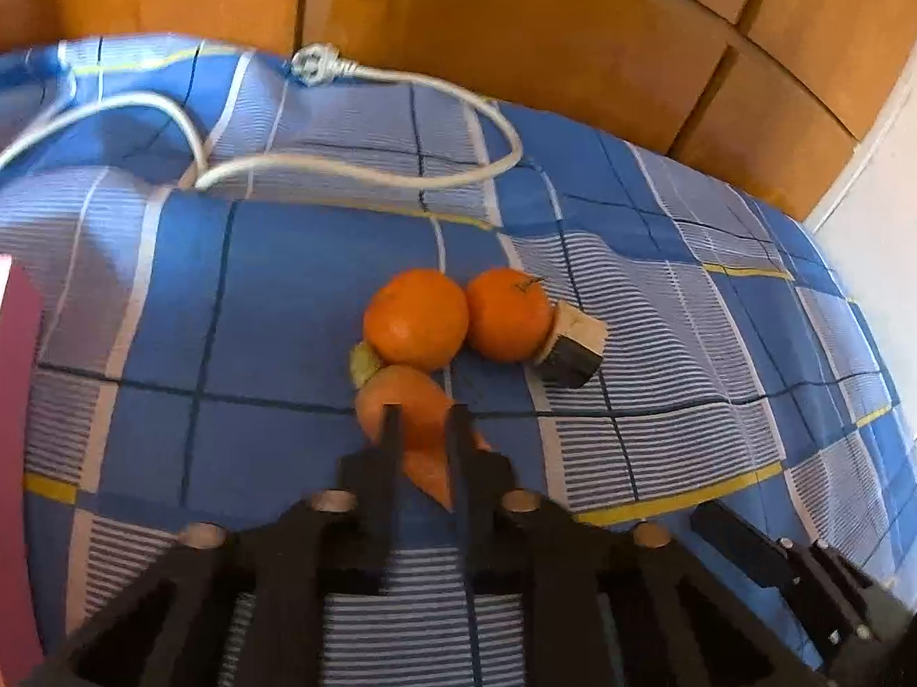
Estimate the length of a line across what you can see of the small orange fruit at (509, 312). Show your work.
True size ≈ 3.7 cm
Opposite edges: (507, 268), (512, 361)
Size in the image = √((512 - 507)² + (361 - 268)²) = 93 px
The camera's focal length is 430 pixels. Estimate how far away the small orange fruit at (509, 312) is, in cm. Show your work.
Distance from the camera = focal length × true size / size in the image = 430 × 3.7 / 93 = 17.1 cm
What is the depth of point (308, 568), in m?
0.06
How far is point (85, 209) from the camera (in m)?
0.15
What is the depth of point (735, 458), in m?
0.17
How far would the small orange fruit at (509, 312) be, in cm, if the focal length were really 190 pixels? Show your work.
Distance from the camera = focal length × true size / size in the image = 190 × 3.7 / 93 = 7.6 cm
